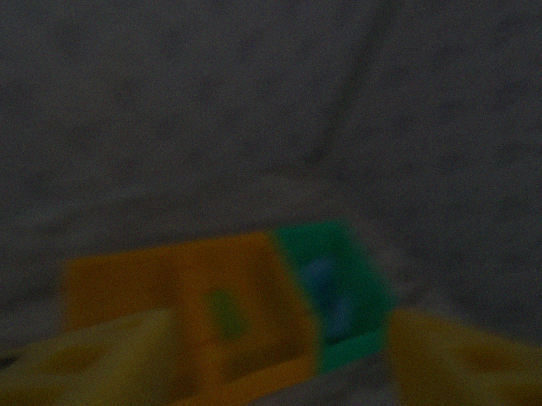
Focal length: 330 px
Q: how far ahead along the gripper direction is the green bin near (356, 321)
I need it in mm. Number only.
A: 283
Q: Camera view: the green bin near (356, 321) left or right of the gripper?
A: right
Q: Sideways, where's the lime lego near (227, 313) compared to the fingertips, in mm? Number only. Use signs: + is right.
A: -65
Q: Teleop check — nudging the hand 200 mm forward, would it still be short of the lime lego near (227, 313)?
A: yes
